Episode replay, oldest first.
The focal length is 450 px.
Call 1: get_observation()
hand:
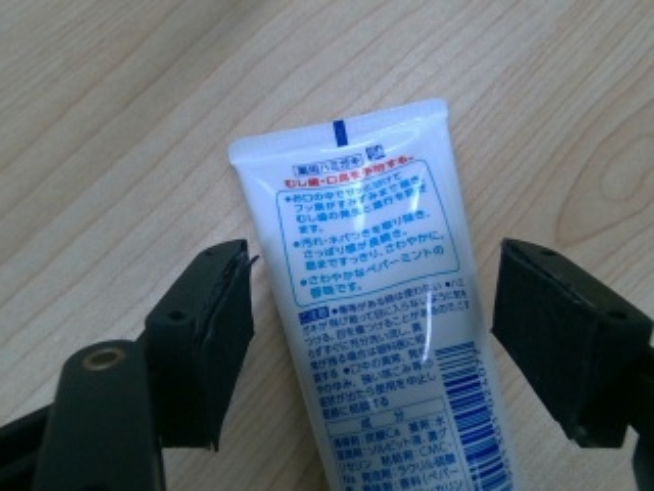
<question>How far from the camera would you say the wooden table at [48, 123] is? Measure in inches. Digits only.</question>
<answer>5.1</answer>
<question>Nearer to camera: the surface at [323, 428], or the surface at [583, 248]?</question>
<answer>surface at [323, 428]</answer>
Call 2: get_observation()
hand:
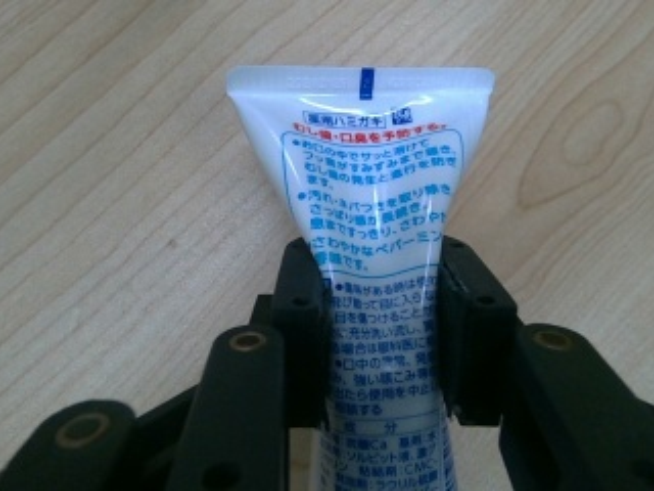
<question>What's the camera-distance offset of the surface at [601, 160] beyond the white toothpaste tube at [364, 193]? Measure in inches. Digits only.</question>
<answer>1.8</answer>
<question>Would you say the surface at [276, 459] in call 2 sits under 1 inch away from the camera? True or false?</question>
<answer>False</answer>
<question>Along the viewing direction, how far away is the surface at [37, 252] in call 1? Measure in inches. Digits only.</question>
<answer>5.0</answer>
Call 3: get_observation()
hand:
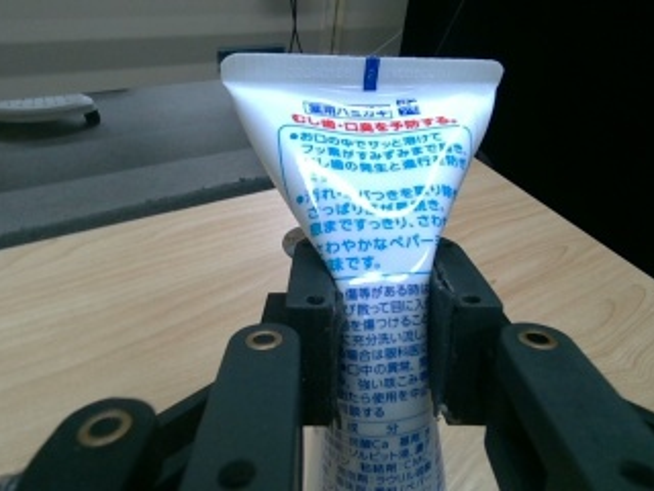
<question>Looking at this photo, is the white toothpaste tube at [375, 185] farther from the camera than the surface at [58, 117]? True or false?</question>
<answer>False</answer>
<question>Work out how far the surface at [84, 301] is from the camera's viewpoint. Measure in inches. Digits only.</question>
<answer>11.6</answer>
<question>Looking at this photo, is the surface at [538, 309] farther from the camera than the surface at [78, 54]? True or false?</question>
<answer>False</answer>
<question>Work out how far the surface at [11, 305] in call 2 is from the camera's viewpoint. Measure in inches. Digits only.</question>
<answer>4.8</answer>
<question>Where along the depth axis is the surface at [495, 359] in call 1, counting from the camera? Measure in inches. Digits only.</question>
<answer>4.9</answer>
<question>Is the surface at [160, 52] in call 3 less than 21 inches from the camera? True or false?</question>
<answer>False</answer>
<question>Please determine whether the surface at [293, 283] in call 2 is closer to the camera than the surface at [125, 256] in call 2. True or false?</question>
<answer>True</answer>
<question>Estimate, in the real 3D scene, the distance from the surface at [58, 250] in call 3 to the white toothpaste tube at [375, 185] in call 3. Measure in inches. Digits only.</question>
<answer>12.3</answer>
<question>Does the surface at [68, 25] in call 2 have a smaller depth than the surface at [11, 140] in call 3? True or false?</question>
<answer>True</answer>
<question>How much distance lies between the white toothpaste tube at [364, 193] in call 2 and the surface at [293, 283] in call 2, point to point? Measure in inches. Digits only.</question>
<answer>0.9</answer>
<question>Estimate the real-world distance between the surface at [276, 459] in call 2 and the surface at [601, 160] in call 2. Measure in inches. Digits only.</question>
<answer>5.2</answer>
